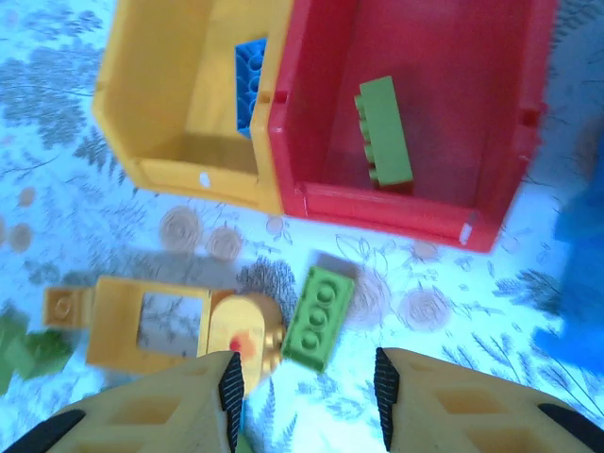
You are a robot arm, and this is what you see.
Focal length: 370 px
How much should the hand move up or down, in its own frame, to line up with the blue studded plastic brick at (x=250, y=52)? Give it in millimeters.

73 millimeters up

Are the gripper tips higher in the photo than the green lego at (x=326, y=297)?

No

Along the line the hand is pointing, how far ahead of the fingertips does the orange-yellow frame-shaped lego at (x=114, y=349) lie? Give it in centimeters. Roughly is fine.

Roughly 14 centimeters

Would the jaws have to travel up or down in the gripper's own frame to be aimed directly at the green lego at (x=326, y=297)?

Down

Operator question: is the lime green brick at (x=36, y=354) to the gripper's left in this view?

Yes

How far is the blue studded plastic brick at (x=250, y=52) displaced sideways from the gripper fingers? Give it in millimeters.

38 millimeters to the left

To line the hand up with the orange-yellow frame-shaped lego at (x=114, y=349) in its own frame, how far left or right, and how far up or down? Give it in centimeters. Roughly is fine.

14 centimeters to the left, 13 centimeters down

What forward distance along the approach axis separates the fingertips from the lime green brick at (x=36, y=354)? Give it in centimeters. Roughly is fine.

Roughly 15 centimeters

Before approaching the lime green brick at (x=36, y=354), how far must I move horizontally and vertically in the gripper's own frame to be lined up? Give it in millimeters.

210 millimeters to the left, 140 millimeters down

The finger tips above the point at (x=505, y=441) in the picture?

Yes

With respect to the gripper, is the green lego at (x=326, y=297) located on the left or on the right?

Right

